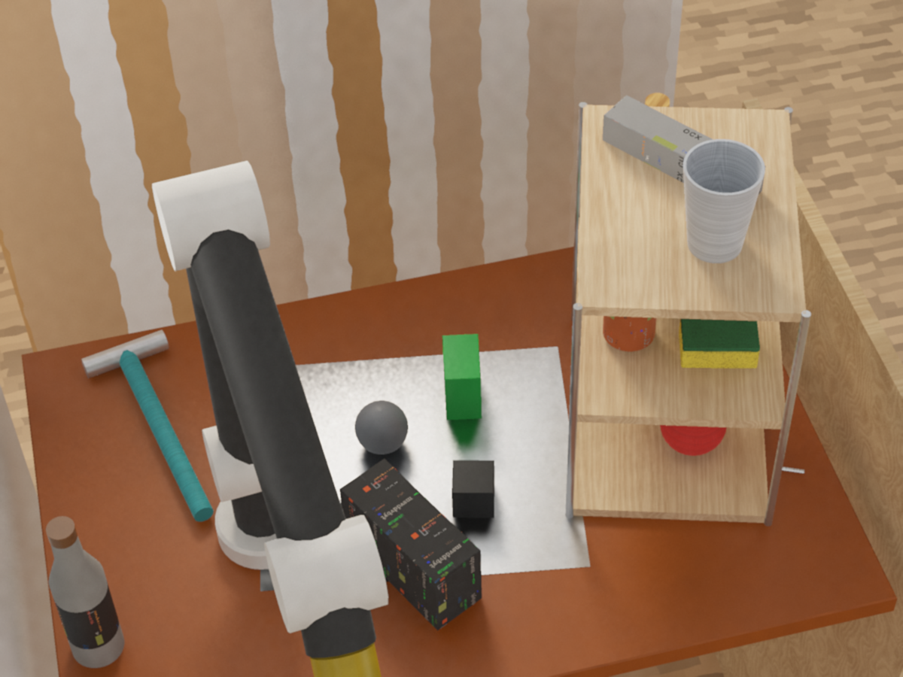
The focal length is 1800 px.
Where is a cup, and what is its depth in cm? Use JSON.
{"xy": [716, 211], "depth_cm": 185.0}
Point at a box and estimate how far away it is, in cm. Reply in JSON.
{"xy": [416, 544], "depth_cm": 202.2}
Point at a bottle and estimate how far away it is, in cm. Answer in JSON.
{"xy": [83, 598], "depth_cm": 193.8}
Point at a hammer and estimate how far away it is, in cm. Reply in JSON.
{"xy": [153, 411], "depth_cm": 225.4}
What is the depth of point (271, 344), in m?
1.687
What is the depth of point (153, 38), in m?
2.292
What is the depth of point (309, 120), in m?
2.456
